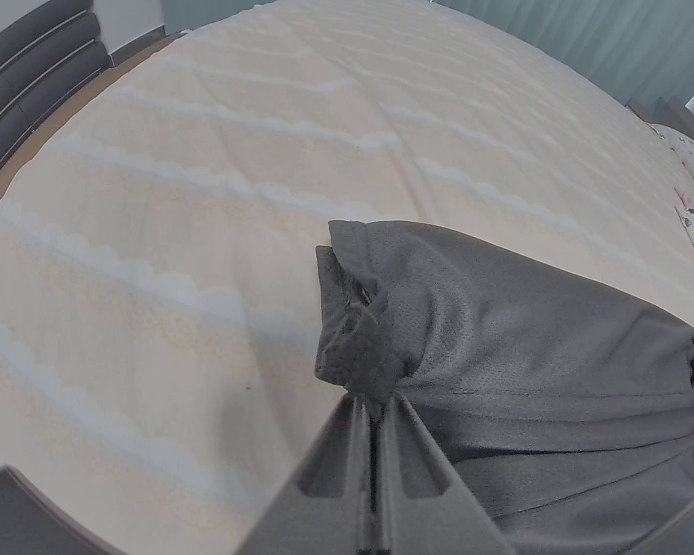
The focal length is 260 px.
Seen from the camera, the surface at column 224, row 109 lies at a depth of 19.8cm.
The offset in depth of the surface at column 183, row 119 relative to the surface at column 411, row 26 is -20.6cm.
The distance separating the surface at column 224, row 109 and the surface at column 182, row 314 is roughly 18.5cm.
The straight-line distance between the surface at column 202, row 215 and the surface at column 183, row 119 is 11.7cm.
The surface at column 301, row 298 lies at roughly 13.5cm from the camera.
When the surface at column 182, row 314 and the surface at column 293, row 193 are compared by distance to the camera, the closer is the surface at column 182, row 314.
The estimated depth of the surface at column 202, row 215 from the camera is 14.9cm.
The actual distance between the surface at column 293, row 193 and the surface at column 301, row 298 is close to 7.2cm.
